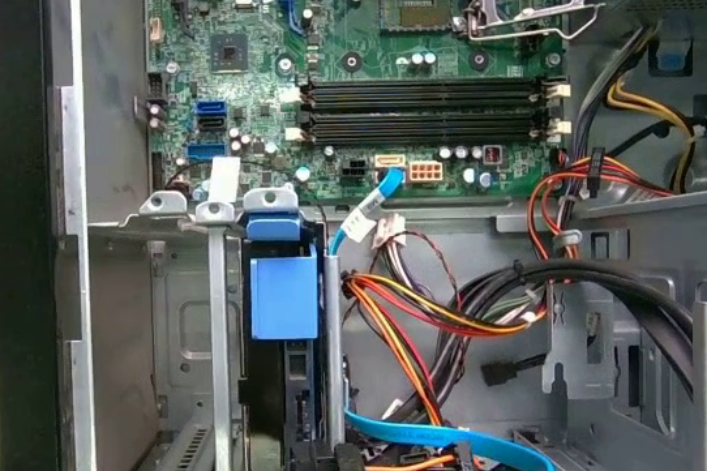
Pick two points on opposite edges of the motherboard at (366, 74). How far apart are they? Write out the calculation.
True span ≈ 24.4 cm
Edges: (149, 74), (562, 74)
Span in pixels = 562 - 149 = 413 px
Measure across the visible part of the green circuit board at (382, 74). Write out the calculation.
True span ≈ 24.2 cm
Edges: (150, 74), (561, 74)
Span in pixels = 561 - 150 = 411 px
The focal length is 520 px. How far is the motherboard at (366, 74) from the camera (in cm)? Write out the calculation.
Distance from the camera = focal length × true span / span in pixels = 520 × 24.4 / 413 = 30.7 cm
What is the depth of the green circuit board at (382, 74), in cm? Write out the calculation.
Distance from the camera = focal length × true span / span in pixels = 520 × 24.2 / 411 = 30.6 cm
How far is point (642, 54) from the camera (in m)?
0.289
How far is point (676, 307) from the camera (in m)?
0.209
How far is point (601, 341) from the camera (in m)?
0.266
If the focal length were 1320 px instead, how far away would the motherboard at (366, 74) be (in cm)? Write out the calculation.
Distance from the camera = focal length × true span / span in pixels = 1320 × 24.4 / 413 = 78.0 cm
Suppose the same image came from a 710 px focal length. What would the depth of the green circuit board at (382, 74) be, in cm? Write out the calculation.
Distance from the camera = focal length × true span / span in pixels = 710 × 24.2 / 411 = 41.8 cm
